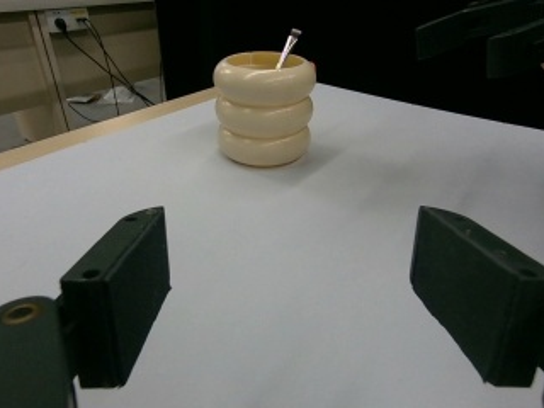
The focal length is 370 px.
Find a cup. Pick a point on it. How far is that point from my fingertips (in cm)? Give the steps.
Where the fingertips would meet: at (293, 228), depth ~ 11.4 cm
Cup: at (262, 106), depth ~ 35.5 cm
Ahead = object depth - fingertip depth = 35.5 - 11.4 = 24.1 cm
Right of the fingertips ~ -0.9 cm
Down from the fingertips ~ -10.2 cm
Total distance = sqrt(ahead**2 + right**2 + down**2) = sqrt(24.1**2 + (-0.9)**2 + (-10.2)**2) = 26.2 cm
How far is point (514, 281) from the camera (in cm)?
7.1
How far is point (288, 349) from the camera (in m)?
0.213
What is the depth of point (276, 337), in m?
0.220
